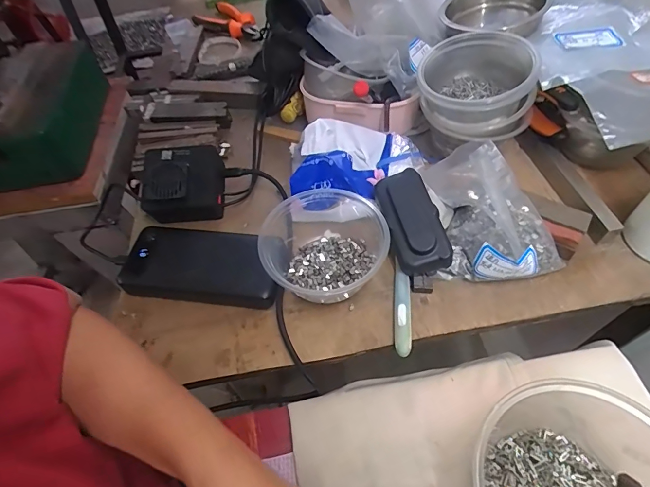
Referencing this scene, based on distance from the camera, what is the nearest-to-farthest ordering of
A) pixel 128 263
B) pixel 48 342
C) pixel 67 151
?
pixel 48 342, pixel 128 263, pixel 67 151

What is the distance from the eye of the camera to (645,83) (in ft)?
1.179

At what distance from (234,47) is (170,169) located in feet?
1.167

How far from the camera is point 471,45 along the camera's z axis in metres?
0.436

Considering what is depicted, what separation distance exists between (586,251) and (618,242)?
0.031 metres

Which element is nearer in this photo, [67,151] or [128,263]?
[128,263]

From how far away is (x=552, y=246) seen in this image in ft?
1.180

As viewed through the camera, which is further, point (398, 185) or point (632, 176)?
point (632, 176)

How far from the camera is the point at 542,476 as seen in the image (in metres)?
0.291

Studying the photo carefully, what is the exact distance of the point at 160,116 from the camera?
1.656ft

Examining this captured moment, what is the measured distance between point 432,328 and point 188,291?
230 mm

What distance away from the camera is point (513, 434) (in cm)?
31.6

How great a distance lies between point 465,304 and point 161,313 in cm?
28.7

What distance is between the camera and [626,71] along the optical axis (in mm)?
364

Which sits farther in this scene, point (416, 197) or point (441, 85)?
point (441, 85)

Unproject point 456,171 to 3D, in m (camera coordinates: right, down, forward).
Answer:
(0.133, -0.073, 0.395)

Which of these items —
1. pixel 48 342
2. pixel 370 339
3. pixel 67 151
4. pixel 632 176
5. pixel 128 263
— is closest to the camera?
pixel 48 342

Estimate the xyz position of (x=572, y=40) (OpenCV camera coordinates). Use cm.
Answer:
(25.5, -21.0, 40.1)

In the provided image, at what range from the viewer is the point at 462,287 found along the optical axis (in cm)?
37.3

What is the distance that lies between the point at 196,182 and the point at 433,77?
28.6 centimetres

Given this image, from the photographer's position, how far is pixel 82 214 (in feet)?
1.791

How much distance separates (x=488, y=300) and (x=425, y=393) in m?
0.103

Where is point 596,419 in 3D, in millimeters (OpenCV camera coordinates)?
(231, 150, 332)
